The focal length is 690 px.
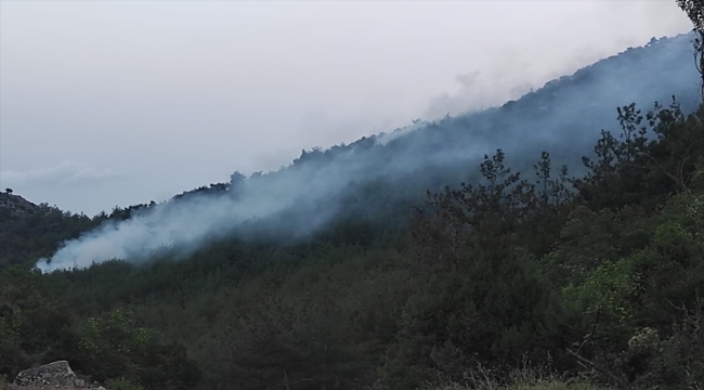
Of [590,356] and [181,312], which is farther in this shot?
[181,312]

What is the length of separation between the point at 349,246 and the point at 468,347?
57092mm

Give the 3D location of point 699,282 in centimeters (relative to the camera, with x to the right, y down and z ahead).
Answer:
(489, 123, 977)

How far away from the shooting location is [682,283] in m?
9.85

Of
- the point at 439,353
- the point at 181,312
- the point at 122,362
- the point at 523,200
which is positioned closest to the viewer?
the point at 439,353

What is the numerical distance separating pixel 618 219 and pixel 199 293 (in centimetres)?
4698

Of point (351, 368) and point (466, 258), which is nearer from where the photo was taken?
point (466, 258)

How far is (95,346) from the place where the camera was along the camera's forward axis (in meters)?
21.1

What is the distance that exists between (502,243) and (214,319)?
45536 millimetres

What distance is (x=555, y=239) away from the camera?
2750cm

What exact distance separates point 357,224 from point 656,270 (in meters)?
61.5

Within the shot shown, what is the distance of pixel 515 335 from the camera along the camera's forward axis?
33.5ft

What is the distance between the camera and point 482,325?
10461mm

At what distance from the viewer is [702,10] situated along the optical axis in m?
24.1

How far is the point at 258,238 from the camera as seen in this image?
244 ft

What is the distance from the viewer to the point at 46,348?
19.7 metres

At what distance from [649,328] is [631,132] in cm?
3170

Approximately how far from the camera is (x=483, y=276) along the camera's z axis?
11.0m

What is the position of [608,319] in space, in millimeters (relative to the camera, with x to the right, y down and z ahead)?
(4000, 1937, 10828)

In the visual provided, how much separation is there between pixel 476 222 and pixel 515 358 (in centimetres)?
1758

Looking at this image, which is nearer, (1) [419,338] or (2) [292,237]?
(1) [419,338]

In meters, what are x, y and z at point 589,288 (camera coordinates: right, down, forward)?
(4.31, 1.70, 12.59)

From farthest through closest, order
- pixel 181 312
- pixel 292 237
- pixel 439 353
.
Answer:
pixel 292 237 → pixel 181 312 → pixel 439 353
